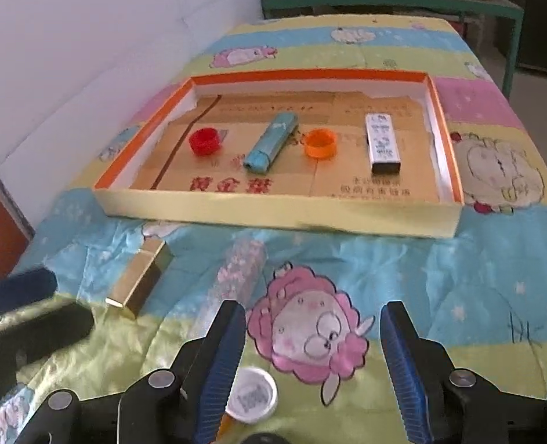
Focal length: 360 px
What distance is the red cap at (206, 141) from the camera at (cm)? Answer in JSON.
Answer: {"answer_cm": 35.4}
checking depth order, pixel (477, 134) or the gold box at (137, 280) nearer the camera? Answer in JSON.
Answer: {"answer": "gold box at (137, 280)"}
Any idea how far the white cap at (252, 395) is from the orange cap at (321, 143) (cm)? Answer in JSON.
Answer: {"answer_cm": 22.8}
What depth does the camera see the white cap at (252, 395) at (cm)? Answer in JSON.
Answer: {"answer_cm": 17.6}
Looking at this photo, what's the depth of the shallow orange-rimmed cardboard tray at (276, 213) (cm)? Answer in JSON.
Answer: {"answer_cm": 25.5}
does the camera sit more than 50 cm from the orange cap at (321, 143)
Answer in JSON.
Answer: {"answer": false}
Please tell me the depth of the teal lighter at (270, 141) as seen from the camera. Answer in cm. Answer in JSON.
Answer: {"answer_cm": 32.2}
